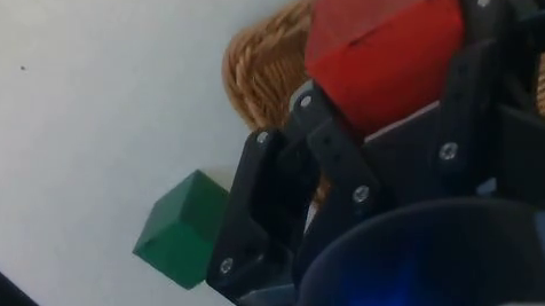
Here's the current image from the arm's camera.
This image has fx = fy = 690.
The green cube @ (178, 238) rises 5.0cm from the table.
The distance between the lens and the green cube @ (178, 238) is 44.6cm.
